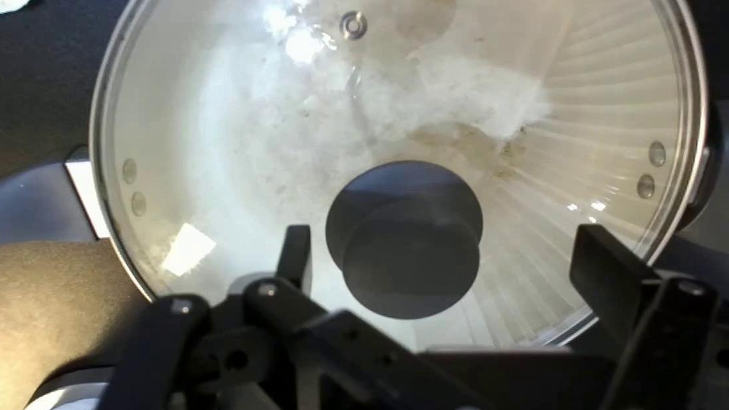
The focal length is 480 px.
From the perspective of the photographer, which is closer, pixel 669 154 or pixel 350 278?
pixel 350 278

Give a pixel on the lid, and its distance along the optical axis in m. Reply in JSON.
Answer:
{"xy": [383, 111], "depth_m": 0.276}

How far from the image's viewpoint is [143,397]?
8.1 centimetres

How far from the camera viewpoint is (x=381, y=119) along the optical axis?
0.914 ft

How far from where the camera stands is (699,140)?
215 millimetres

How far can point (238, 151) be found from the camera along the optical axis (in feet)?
0.920

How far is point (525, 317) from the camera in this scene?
0.966 feet

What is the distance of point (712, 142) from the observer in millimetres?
231

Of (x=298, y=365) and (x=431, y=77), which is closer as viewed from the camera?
(x=298, y=365)

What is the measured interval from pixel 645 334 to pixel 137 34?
188mm

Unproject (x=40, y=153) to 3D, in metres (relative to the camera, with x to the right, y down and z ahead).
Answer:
(-0.187, -0.030, 0.275)

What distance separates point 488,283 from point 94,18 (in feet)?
0.896

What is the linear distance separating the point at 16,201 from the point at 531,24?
0.876ft

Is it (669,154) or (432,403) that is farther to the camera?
(669,154)

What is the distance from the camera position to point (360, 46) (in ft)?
0.839

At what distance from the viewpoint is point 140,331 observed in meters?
0.098

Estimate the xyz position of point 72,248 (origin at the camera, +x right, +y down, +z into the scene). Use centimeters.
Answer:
(-18.9, 2.8, 31.0)

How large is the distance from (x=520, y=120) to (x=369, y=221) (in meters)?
0.148

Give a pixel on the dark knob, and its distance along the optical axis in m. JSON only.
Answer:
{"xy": [413, 273], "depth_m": 0.184}
